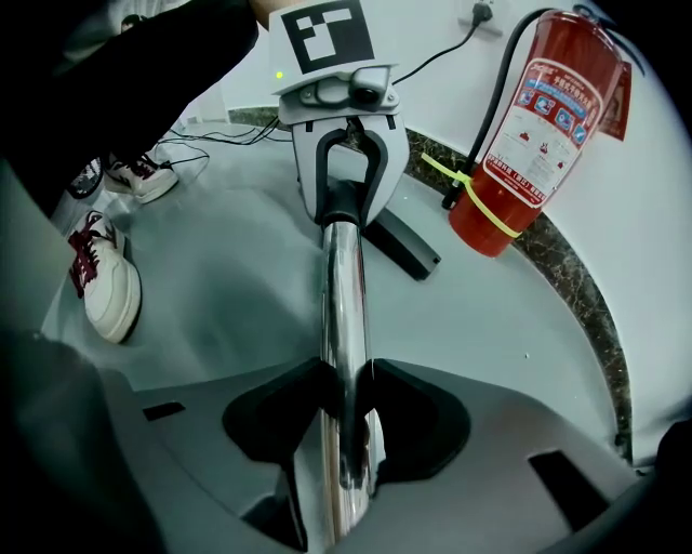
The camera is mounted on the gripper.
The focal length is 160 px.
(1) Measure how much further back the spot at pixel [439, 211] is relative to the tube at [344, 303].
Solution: approximately 17.8 cm
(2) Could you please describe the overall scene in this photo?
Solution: A gripper's dark jaws at the bottom of the view are around a shiny metal pole, with a grey and white device bearing a black-and-white square pattern at its far end. A red fire extinguisher stands by a white wall on the right, and someone is standing on the left. The floor is grey-green, with some black cables near the wall.
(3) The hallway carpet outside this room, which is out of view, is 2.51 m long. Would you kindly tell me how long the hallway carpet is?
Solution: The hallway carpet is 2.51 m long.
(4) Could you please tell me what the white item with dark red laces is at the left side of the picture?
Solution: A sneaker.
